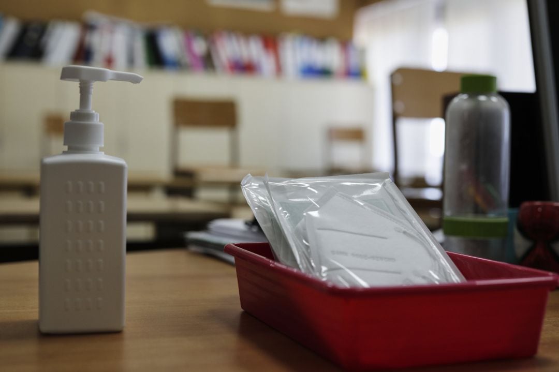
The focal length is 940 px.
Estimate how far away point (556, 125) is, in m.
1.056
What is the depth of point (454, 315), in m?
0.634
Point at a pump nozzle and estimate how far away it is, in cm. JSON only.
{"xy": [85, 116], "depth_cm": 70.8}
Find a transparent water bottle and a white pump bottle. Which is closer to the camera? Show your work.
Transparent water bottle: pixel (476, 170), depth: about 104.8 cm
White pump bottle: pixel (84, 222), depth: about 68.4 cm
Comparison: 68.4 < 104.8
Answer: white pump bottle
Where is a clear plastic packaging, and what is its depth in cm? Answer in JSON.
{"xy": [349, 230], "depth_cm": 69.8}
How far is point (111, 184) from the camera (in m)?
0.685
